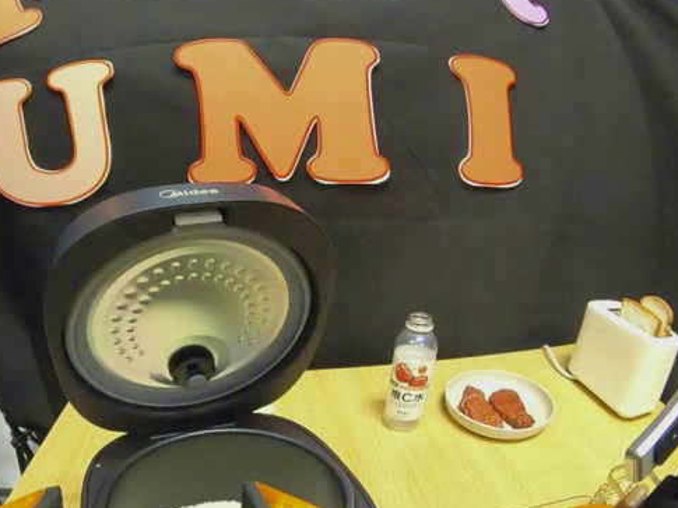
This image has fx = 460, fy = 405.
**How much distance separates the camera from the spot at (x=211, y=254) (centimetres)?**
About 30.3 centimetres

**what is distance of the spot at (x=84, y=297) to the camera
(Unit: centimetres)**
About 26.9 centimetres

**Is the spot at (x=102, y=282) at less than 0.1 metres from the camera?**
No

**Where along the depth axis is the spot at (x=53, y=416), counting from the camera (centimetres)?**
About 87.8 centimetres

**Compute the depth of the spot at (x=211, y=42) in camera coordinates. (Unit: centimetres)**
About 67.3 centimetres

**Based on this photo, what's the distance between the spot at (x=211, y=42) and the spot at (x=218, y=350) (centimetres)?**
About 59.9 centimetres

